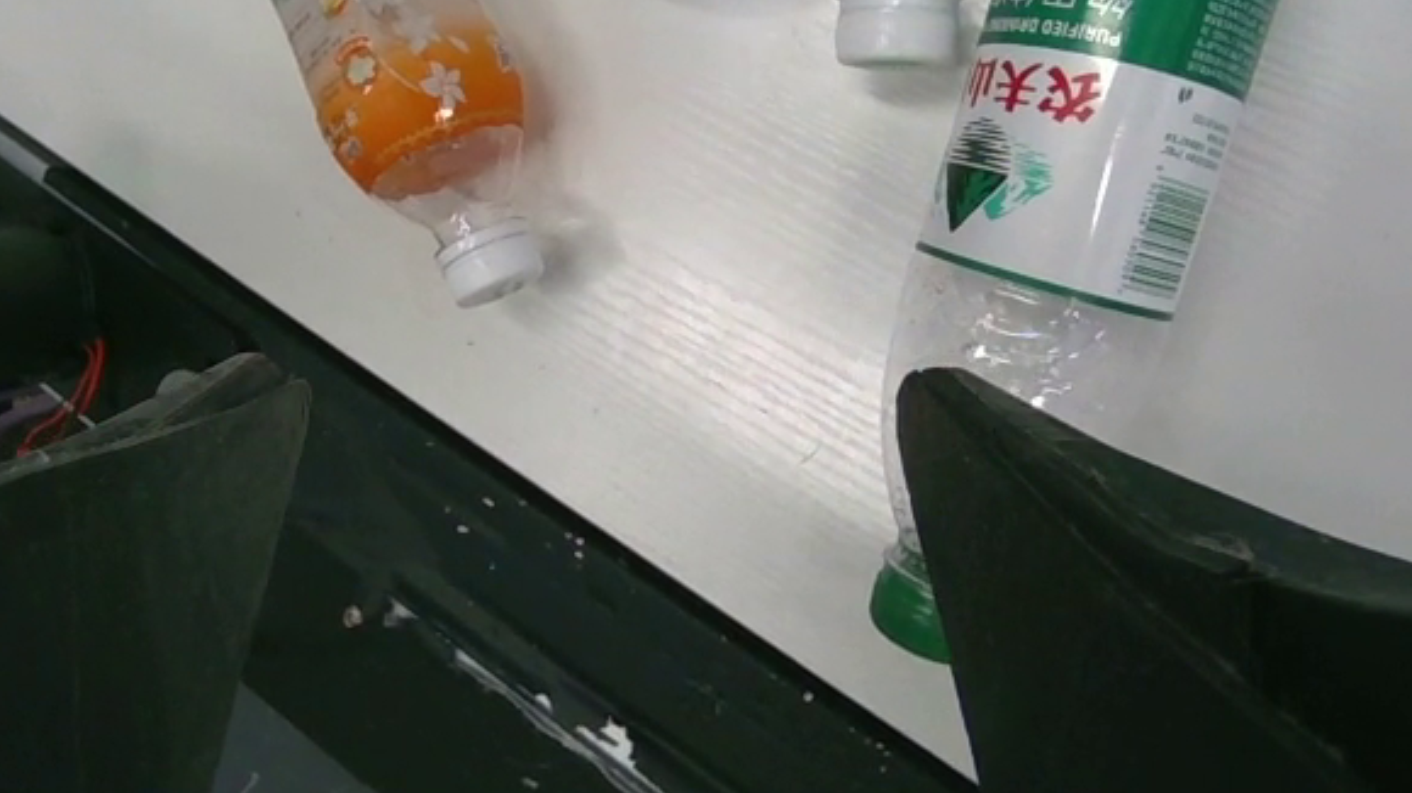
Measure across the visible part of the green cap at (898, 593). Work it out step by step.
Real size ≈ 2.5 cm
Edges: (888, 555), (915, 656)
Size in the image = √((915 − 888)² + (656 − 555)²) = 105 px
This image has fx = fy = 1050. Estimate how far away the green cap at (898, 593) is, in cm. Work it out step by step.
Depth = focal length × real size / size in the image = 1050 × 2.5 / 105 = 25.0 cm
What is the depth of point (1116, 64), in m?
0.230
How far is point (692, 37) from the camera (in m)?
0.335
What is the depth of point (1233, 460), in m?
0.276
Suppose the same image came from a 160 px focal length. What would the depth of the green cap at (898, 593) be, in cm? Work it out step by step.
Depth = focal length × real size / size in the image = 160 × 2.5 / 105 = 3.8 cm
